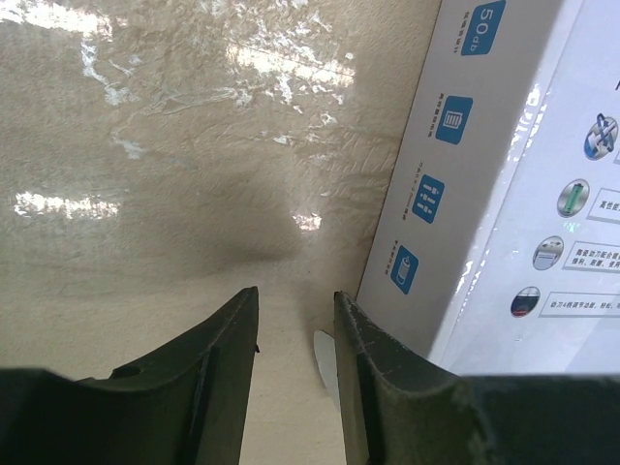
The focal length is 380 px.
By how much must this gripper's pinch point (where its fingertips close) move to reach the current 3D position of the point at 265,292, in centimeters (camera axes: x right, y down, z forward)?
(-1.5, 0.1, 2.5)

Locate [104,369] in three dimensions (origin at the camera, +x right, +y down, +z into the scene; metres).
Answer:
(-0.093, 0.059, 0.164)

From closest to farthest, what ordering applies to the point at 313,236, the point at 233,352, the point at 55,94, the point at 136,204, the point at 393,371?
the point at 393,371 → the point at 233,352 → the point at 55,94 → the point at 136,204 → the point at 313,236

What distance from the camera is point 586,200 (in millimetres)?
127

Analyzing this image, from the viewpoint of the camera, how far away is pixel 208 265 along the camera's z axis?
16.0 centimetres

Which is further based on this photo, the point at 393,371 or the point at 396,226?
the point at 396,226

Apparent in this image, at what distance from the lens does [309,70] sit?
0.465 ft

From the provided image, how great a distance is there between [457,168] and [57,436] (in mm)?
125

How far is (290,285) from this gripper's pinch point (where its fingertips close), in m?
0.028

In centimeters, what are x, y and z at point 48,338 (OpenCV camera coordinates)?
(-10.8, 4.2, 15.1)

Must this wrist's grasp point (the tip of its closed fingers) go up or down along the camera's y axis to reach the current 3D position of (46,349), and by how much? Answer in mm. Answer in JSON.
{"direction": "down", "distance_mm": 22}

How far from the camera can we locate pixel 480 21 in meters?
0.124

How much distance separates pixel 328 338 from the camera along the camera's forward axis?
19.1 cm

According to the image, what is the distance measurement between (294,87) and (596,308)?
0.150 m

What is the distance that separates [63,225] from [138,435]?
0.113 metres

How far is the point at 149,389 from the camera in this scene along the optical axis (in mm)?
53

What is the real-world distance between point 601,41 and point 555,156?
32 mm

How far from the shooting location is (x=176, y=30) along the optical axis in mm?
124

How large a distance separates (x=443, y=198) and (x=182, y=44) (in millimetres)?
104

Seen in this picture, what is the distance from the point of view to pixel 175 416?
0.190ft

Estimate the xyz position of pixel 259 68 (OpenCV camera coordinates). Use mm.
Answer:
(-21, -61, 136)

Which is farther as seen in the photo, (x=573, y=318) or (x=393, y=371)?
(x=573, y=318)

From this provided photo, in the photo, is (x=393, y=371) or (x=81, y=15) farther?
(x=81, y=15)

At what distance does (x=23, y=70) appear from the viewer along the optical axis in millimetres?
116

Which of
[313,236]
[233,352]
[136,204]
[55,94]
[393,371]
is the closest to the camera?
[393,371]

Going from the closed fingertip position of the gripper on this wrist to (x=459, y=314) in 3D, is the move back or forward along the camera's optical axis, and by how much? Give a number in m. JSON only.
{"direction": "back", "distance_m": 0.018}

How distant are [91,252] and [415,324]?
0.412ft
